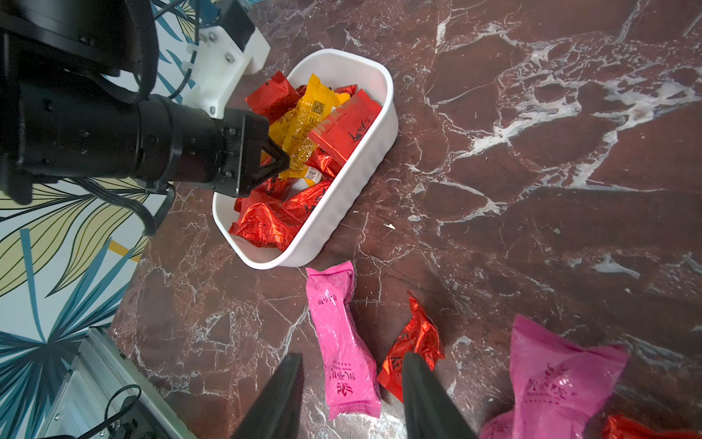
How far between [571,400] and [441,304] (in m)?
0.102

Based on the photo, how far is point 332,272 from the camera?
10.16 inches

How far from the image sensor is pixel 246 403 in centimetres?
30.3

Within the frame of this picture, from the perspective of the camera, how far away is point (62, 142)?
0.136 m

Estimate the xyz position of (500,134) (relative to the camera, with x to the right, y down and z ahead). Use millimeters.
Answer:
(152, -80, 262)

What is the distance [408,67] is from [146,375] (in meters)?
0.564

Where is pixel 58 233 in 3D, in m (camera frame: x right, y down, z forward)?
(-0.504, 0.023, 0.441)

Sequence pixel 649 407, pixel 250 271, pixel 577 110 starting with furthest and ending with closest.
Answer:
pixel 250 271
pixel 577 110
pixel 649 407

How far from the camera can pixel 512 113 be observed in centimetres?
26.2

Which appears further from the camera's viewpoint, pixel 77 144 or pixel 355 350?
pixel 355 350

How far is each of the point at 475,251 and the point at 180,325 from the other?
0.422 meters

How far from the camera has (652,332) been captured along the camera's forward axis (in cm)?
17.9

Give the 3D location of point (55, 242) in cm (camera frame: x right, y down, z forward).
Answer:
(-50.8, 3.7, 44.1)

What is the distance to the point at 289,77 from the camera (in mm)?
338

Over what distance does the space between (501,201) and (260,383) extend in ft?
1.050

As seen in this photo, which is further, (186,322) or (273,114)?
(186,322)

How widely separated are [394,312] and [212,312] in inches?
10.55

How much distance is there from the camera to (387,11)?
15.17 inches

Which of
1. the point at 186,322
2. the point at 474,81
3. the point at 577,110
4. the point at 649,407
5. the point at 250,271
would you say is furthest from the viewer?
the point at 186,322

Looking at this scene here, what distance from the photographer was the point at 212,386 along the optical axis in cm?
33.2

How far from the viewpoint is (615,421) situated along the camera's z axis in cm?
15.7

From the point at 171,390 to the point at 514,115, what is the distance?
21.05 inches

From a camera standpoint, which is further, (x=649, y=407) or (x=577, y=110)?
(x=577, y=110)
